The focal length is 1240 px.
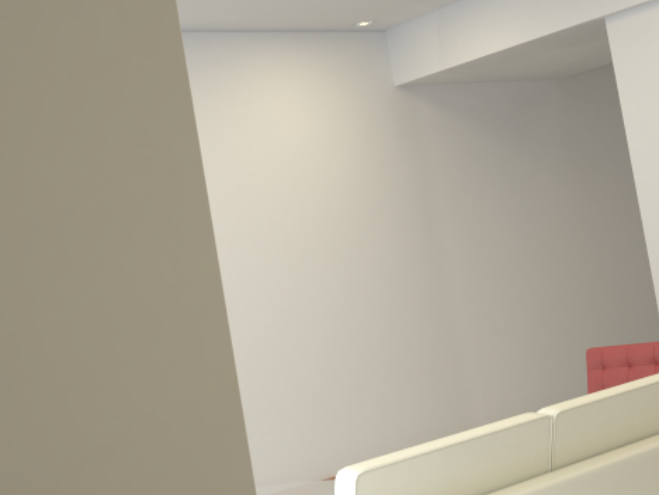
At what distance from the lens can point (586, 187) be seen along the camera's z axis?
10560 millimetres

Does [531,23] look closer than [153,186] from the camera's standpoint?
No

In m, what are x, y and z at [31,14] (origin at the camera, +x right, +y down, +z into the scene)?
(-0.25, -0.19, 1.03)

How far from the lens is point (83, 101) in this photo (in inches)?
41.2

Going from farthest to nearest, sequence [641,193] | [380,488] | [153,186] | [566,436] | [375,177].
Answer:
1. [375,177]
2. [641,193]
3. [566,436]
4. [380,488]
5. [153,186]

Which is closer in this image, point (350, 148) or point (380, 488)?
point (380, 488)

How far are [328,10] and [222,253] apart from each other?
1778mm

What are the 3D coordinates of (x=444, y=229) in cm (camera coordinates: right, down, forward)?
(88, -14, 944)

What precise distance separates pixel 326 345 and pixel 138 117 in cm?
756

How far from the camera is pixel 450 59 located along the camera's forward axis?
8.84 metres

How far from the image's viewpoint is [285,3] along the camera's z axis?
790 centimetres

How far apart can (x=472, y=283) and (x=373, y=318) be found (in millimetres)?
1057

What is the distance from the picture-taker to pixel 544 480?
142 inches

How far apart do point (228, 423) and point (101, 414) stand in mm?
124

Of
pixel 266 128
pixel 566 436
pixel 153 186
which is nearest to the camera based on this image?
pixel 153 186

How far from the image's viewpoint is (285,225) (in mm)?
8509

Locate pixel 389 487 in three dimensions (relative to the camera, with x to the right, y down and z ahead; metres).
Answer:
(0.16, 0.63, 3.28)

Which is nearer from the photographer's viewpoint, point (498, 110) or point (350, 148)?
point (350, 148)

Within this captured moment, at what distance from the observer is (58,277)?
1.01 meters

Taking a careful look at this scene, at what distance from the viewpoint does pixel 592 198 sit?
10585 millimetres

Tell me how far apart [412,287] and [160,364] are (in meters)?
8.14

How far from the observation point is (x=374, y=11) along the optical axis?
8606mm

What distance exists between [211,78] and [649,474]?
5097 millimetres
